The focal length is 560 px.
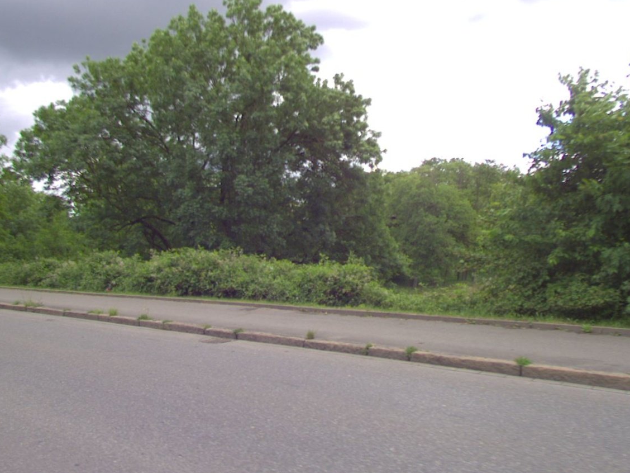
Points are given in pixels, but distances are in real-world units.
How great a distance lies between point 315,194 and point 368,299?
14.6m

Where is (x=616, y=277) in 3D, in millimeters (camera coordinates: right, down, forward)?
(4871, 644, 9237)

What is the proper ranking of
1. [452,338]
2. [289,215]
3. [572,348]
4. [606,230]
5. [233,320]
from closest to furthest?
[572,348] < [452,338] < [606,230] < [233,320] < [289,215]

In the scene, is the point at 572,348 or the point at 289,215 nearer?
the point at 572,348

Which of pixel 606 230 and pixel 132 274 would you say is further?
pixel 132 274

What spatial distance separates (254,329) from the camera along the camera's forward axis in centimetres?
938

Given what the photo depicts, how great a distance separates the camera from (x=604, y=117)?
9.60 meters

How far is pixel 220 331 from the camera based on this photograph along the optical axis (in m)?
9.74

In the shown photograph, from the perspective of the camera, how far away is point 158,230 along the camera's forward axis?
1452 inches

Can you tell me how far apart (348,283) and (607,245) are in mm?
5673

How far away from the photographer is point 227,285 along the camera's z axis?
15.0 m

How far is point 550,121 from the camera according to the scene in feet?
33.5

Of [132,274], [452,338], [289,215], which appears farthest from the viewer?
[289,215]

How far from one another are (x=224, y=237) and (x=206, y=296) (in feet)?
39.4

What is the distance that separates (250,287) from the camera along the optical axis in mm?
14716

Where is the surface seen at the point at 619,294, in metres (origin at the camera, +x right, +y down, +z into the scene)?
(4.68, 0.87, 8.77)

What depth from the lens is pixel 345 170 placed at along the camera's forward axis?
28055 mm

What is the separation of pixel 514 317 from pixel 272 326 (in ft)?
13.2

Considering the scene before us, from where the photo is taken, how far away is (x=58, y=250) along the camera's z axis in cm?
5144

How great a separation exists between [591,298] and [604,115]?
304cm

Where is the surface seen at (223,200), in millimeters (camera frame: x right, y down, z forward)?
(-5367, -2008, 32327)

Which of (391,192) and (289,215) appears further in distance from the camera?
(391,192)

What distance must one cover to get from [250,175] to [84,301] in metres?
12.2
